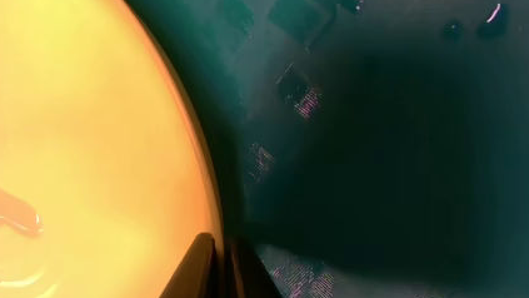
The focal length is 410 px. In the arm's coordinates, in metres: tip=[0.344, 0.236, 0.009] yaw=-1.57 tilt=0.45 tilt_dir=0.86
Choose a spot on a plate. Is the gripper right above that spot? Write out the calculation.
Plate: pixel (11, 109)
Where the gripper would land: (235, 234)
Error right in the picture ≈ -0.071 m
Error up in the picture ≈ 0.030 m
Picture right, in the arm's axes = (cos(yaw), sin(yaw)) = (cos(-1.57), sin(-1.57)) = (0.001, -1.000)
Picture up, in the arm's axes = (-sin(yaw), cos(yaw)) = (1.000, 0.001)
Move = error right · picture right + error up · picture up = -0.071 · (0.001, -1.000) + 0.030 · (1.000, 0.001) = (0.030, 0.071) m
Goal = tip + move = (0.344, 0.236) + (0.030, 0.071) = (0.374, 0.307) m
Length of the move = √(0.030² + 0.071²) = 0.077 m
Lined up (within 0.02 m)? 0.077 ≥ 0.02, so no
